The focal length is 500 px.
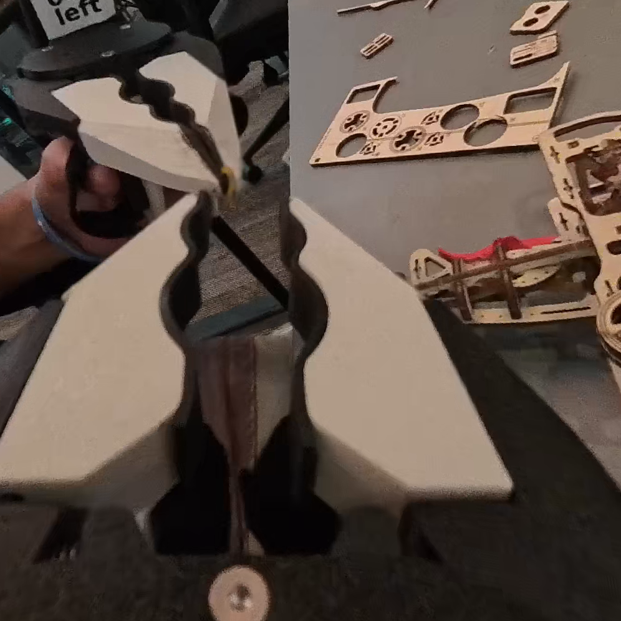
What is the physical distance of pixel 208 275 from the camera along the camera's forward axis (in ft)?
4.971

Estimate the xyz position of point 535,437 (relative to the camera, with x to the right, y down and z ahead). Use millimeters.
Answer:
(30, 17, 77)

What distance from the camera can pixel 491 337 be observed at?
0.795 feet

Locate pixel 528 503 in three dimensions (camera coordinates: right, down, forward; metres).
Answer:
(0.026, 0.023, 0.069)

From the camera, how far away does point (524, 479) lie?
0.071 meters

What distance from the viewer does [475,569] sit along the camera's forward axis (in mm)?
62

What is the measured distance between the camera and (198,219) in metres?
0.118

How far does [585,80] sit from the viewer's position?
0.299 m

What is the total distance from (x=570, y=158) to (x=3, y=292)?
1.252 ft

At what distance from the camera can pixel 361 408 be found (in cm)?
7.8

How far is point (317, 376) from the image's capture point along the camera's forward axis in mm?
81

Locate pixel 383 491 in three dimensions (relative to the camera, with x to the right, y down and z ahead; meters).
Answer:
(0.009, 0.022, 0.069)

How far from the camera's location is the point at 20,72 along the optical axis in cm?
21.1
